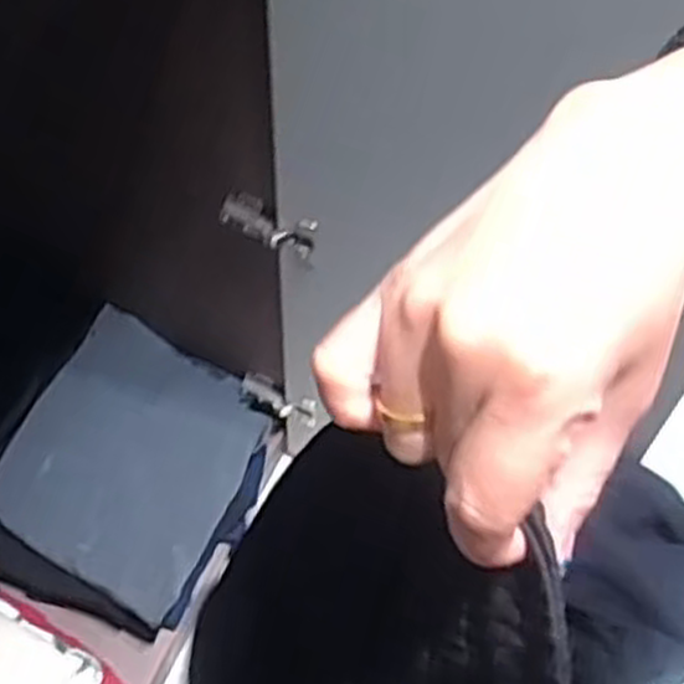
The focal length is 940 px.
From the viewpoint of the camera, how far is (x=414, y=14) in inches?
25.95

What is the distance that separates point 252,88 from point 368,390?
0.726 m

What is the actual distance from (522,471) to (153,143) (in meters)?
0.825

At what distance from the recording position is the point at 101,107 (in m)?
0.931

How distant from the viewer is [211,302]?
1.157 meters

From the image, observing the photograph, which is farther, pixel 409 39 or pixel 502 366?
pixel 409 39

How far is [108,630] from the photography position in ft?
3.879

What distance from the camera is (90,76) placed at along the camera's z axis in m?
0.894

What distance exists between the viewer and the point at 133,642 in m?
1.184

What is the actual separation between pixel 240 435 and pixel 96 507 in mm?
200

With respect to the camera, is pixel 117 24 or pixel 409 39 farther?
pixel 117 24

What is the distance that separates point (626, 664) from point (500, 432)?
875 millimetres

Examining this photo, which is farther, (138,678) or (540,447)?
(138,678)

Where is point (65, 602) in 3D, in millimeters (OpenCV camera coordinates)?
(-340, 312, 1182)

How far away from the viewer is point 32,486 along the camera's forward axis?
1.175 metres

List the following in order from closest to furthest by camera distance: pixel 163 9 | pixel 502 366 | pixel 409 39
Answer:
pixel 502 366, pixel 409 39, pixel 163 9

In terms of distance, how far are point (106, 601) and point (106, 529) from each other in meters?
0.080

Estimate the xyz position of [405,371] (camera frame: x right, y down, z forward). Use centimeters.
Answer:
(1.5, 0.6, 23.8)

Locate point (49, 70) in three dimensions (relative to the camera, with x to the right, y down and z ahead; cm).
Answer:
(-29.0, -26.8, 88.0)

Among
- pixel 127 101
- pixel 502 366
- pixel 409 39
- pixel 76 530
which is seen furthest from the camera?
pixel 76 530

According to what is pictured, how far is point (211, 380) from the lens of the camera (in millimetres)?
1257

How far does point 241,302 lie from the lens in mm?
1151

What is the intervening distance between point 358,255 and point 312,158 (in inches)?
5.33
